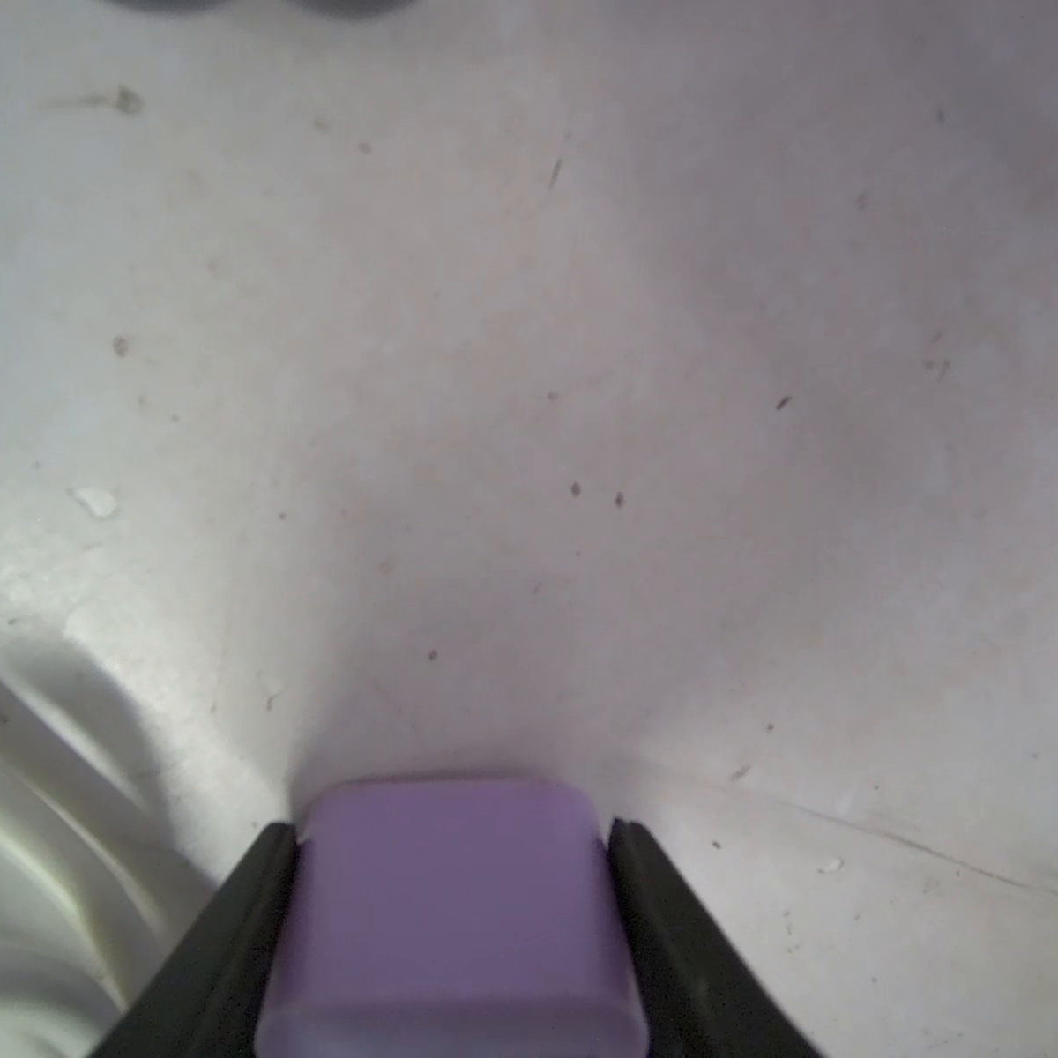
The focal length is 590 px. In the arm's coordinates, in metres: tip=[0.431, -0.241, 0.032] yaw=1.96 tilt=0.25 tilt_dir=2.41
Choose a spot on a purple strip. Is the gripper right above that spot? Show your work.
Purple strip: at (450, 926)
Going straight down, the gripper lands at: (449, 810)
Gap right in the image ≈ -0.005 m
Gap up in the image ≈ 0.009 m (as if seen from straight overhead; perspective puts the point's pixel below the landing spot)
Image right, in the arm's axes = (cos(yaw), sin(yaw)) = (cos(1.96), sin(1.96)) = (-0.379, 0.925)
Image up, in the arm's axes = (-sin(yaw), cos(yaw)) = (-0.925, -0.379)
Move = gap right × image right + gap up × image up = -0.005 × (-0.379, 0.925) + 0.009 × (-0.925, -0.379) = (-0.006, -0.008) m
Goal = tip + move = (0.431, -0.241) + (-0.006, -0.008) = (0.425, -0.249) m
Distance to move = √((-0.006)² + (-0.008)²) = 0.010 m
Lined up (within 0.02 m)? 0.010 < 0.02, so yes
